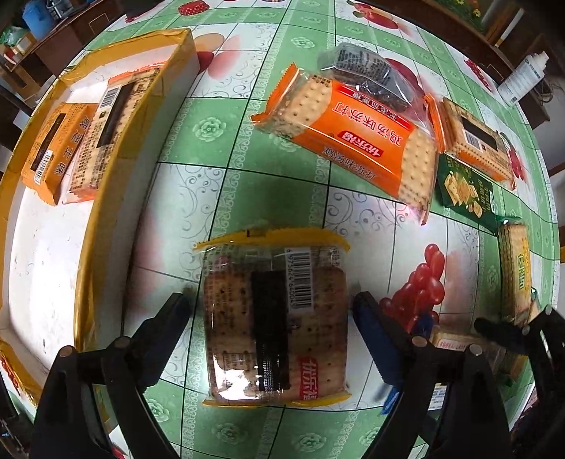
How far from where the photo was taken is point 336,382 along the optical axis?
0.281 ft

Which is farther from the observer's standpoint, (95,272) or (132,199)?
(132,199)

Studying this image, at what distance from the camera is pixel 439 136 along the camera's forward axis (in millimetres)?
137

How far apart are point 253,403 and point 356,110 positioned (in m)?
0.164

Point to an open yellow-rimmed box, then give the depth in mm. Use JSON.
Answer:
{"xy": [98, 198], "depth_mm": 70}

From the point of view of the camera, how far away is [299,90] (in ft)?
0.384

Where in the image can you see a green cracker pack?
(465, 192)

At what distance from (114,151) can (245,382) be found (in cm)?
11.8

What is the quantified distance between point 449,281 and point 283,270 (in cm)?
11.7

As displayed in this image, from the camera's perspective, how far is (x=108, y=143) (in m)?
0.100

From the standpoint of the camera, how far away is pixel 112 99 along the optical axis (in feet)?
0.352

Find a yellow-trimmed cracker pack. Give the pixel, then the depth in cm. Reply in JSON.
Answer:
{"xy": [274, 322], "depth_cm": 8.8}

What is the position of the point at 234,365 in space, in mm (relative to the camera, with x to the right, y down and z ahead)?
(-20, 59, 83)

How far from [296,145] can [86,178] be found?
0.435ft

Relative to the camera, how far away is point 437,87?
0.160 metres

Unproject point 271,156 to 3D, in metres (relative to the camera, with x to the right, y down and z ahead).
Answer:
(-0.006, -0.042, 0.126)

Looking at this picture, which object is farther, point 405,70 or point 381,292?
point 405,70

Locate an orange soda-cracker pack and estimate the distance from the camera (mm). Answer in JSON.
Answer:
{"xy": [355, 143], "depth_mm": 111}

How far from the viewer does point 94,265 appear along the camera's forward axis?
0.229ft

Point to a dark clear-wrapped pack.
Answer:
(362, 71)

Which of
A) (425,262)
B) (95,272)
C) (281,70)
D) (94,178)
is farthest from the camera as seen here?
(281,70)

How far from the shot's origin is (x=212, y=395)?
0.266 ft

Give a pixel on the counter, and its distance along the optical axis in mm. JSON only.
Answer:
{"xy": [245, 139], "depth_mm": 127}
